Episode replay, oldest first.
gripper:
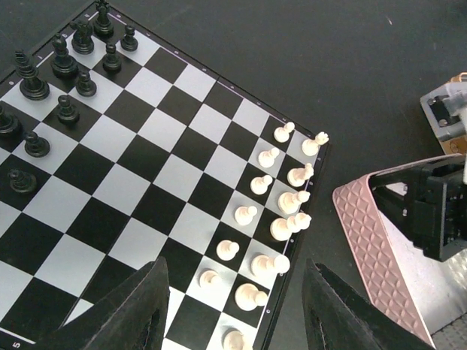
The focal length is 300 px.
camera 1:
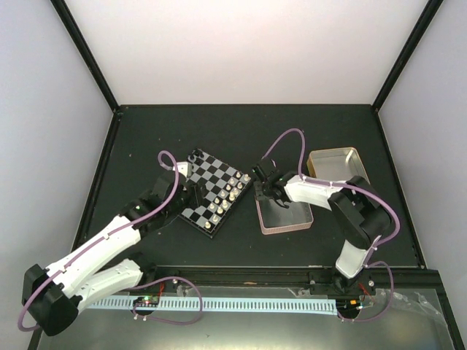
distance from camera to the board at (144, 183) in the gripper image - 9 in
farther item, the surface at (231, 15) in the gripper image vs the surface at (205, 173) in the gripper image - the surface at (231, 15) in the gripper image
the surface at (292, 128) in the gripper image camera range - 11 in
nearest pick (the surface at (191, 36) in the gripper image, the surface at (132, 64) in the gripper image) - the surface at (132, 64) in the gripper image
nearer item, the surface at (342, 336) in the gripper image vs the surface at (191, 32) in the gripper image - the surface at (342, 336) in the gripper image
